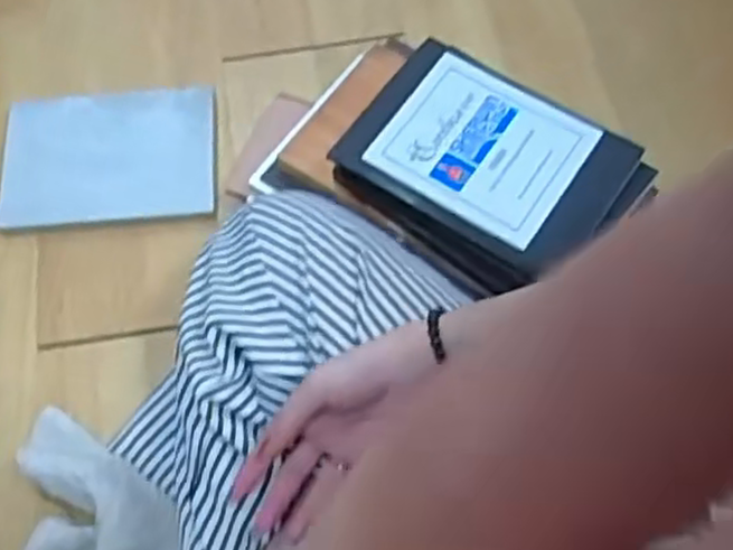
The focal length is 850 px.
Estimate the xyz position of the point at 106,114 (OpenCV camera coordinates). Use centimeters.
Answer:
(-26.1, -16.1, 84.7)

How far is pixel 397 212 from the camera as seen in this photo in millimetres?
681

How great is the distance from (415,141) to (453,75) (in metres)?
0.071

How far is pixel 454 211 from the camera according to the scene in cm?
66.7

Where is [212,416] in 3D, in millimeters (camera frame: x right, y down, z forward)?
(-110, 101, 604)

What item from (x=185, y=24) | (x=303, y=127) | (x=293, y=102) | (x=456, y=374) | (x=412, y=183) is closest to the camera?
(x=456, y=374)

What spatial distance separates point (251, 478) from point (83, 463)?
17.7 centimetres

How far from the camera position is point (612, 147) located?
687 millimetres

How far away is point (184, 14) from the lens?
93.7 cm

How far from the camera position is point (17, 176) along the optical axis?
0.810 m

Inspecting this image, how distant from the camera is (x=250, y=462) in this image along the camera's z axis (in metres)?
0.576

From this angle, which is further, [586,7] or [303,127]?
[586,7]

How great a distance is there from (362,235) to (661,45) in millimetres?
489

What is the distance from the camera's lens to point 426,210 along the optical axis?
67.1 cm

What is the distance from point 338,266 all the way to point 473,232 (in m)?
0.111

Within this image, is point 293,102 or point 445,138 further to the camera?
point 293,102

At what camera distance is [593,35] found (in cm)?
95.1

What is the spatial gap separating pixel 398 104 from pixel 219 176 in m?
0.201

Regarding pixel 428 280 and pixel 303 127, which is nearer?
pixel 428 280

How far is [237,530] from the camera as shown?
607 mm

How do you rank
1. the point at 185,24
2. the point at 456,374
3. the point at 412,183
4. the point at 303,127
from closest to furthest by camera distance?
1. the point at 456,374
2. the point at 412,183
3. the point at 303,127
4. the point at 185,24

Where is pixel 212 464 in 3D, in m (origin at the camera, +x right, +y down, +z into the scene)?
(-0.112, 0.138, 0.616)
